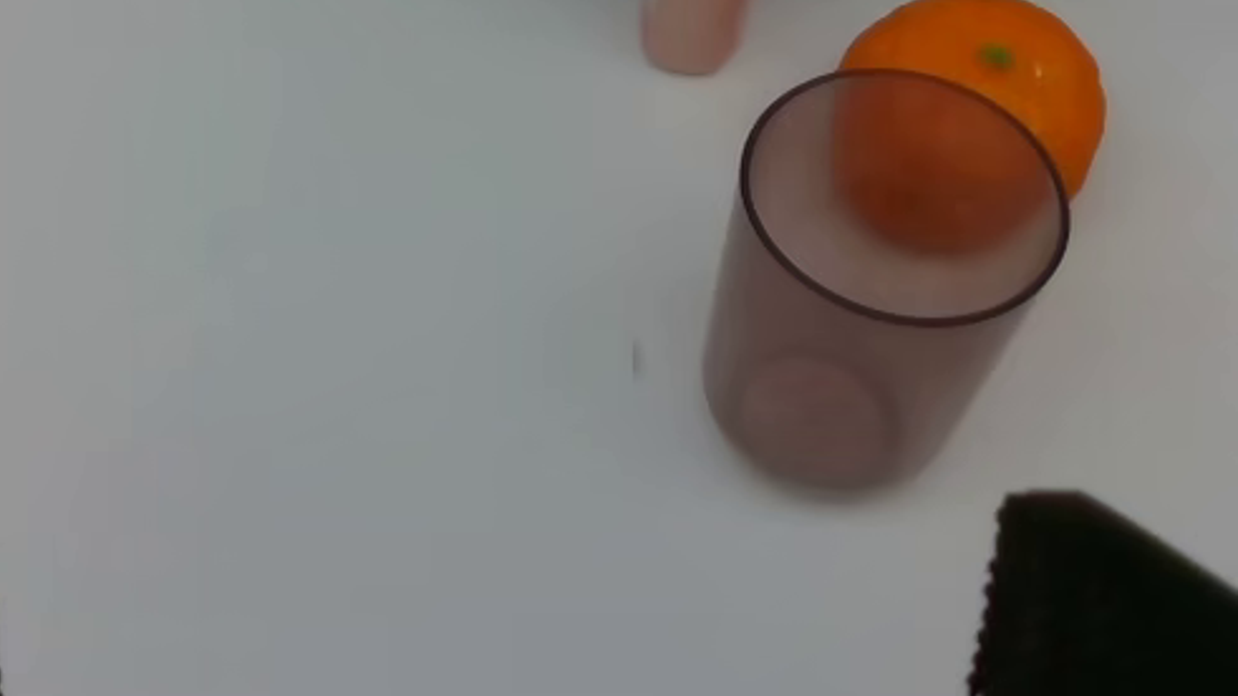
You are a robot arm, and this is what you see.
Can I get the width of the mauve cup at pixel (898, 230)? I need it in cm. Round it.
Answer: 7 cm
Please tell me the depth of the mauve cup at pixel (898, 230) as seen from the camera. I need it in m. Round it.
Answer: 0.38 m
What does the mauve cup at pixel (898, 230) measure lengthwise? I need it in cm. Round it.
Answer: 11 cm
